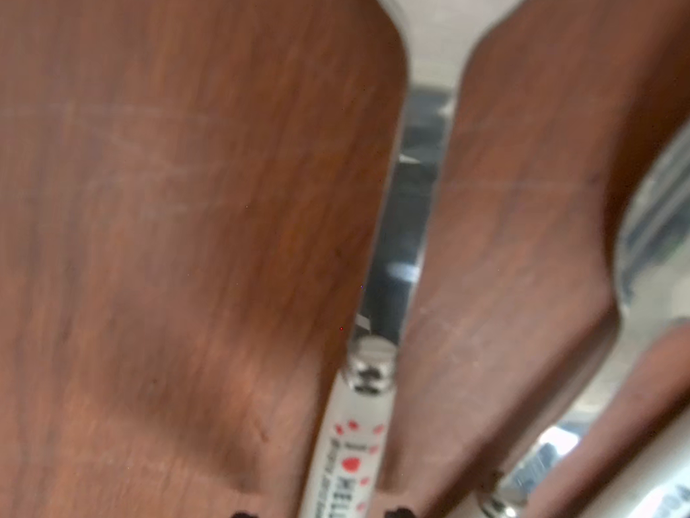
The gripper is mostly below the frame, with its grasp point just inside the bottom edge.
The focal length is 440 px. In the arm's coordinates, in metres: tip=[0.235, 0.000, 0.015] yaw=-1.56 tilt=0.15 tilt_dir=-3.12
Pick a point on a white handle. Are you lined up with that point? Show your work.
White handle: pixel (328, 517)
Going straight down, the gripper lands at: (329, 514)
Gap right in the picture ≈ 0.000 m
Gap up in the picture ≈ 0.007 m
Picture right, in the arm's axes = (cos(yaw), sin(yaw)) = (cos(-1.56), sin(-1.56)) = (0.011, -1.000)
Picture up, in the arm's axes = (-sin(yaw), cos(yaw)) = (1.000, 0.011)
Move = gap right · picture right + gap up · picture up = 0.000 · (0.011, -1.000) + 0.007 · (1.000, 0.011) = (0.007, 0.000) m
New position = tip + move = (0.235, 0.000) + (0.007, 0.000) = (0.242, 0.000) m
Length of the move = √(0.007² + 0.000²) = 0.007 m
Lined up (within 0.02 m)? 0.007 < 0.02, so yes
